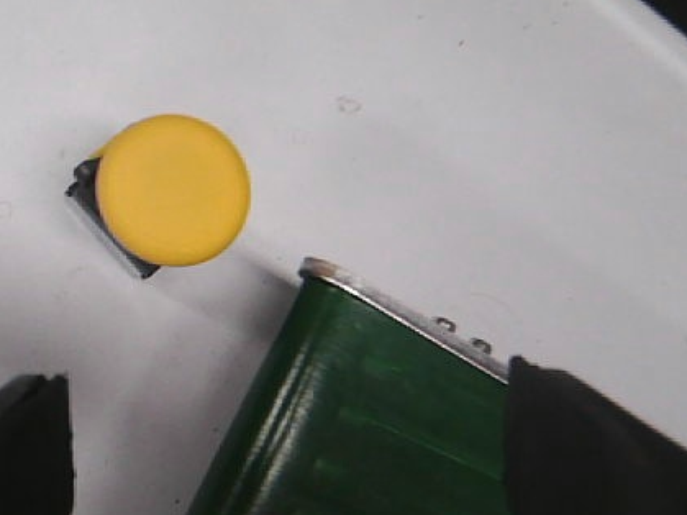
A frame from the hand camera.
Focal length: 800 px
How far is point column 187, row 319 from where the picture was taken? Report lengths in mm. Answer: about 272 mm
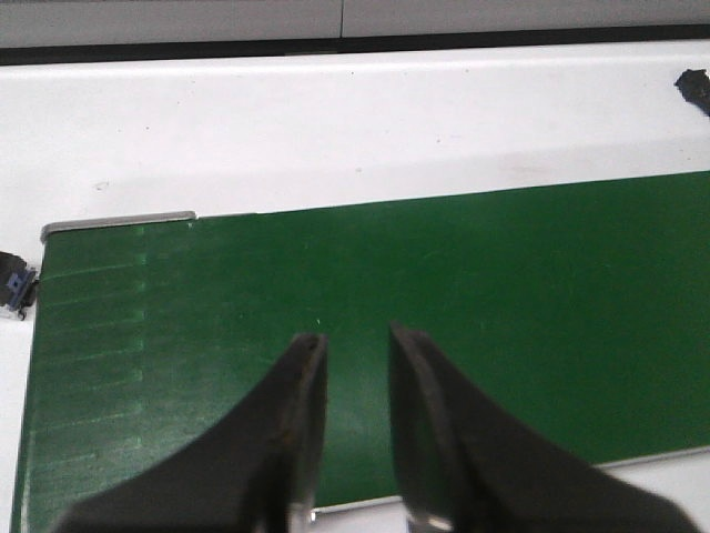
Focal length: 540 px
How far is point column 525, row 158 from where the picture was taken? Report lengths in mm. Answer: about 419 mm
